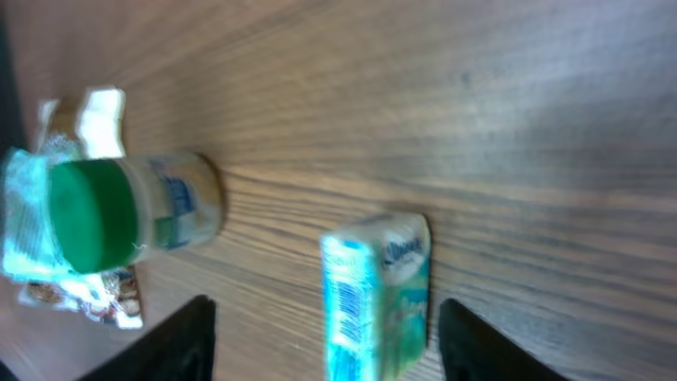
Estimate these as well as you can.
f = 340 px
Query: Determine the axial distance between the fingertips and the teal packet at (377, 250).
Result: Looks like 3.4 cm.
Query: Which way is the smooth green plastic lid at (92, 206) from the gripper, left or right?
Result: Left, that's it.
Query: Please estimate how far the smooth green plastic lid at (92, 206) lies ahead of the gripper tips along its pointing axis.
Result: Something like 8.2 cm.
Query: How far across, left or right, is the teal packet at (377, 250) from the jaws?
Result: I'd say 1.5 cm right.
